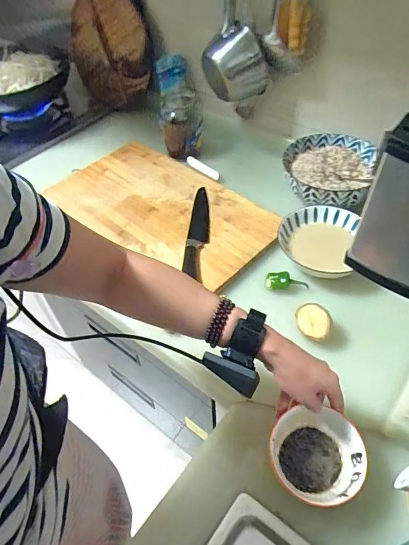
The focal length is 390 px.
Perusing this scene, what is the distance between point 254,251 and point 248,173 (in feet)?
1.21

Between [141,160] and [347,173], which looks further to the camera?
[141,160]

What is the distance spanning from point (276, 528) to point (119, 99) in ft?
3.63

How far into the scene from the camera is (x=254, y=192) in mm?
1041

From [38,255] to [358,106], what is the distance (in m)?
0.88

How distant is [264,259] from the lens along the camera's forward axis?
0.73 meters

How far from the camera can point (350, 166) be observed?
0.85 m

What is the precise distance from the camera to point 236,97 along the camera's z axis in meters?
0.93

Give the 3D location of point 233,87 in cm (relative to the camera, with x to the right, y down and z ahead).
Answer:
(6.6, -42.2, 89.8)

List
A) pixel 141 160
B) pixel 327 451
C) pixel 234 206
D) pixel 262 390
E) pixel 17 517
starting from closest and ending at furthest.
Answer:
1. pixel 17 517
2. pixel 327 451
3. pixel 262 390
4. pixel 234 206
5. pixel 141 160

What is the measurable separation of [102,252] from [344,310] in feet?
1.45

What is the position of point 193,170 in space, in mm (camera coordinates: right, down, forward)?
(-26, -245, 947)

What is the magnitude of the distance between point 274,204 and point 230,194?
0.644ft

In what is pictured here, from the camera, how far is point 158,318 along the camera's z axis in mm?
469

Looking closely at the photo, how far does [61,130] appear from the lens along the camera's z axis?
1.17 metres

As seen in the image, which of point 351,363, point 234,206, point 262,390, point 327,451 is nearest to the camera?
point 327,451

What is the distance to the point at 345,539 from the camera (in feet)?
1.55

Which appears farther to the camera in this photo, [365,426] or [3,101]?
[3,101]

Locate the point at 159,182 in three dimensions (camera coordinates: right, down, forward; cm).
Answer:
(-10.5, -21.1, 91.7)

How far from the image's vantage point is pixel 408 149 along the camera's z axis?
30.5 cm

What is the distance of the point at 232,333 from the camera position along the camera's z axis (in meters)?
0.45

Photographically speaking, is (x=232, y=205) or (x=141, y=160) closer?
(x=232, y=205)

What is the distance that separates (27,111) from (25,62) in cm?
12.3
